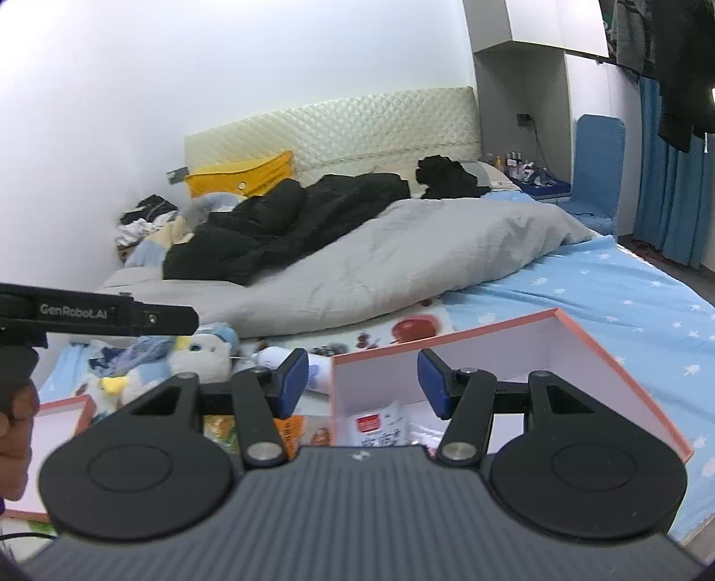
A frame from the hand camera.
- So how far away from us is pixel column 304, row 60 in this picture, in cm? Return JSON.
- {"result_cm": 162.8}
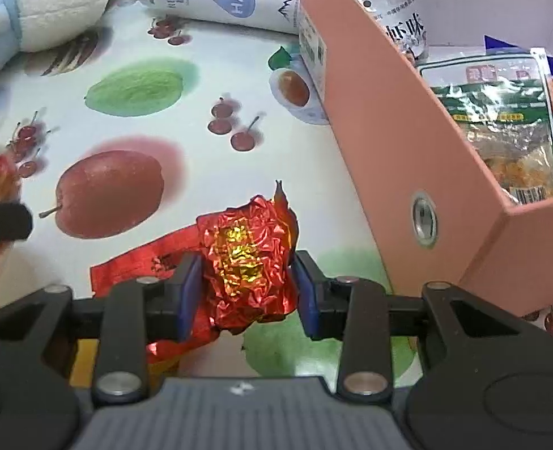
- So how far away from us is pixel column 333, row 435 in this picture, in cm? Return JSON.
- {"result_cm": 5.1}
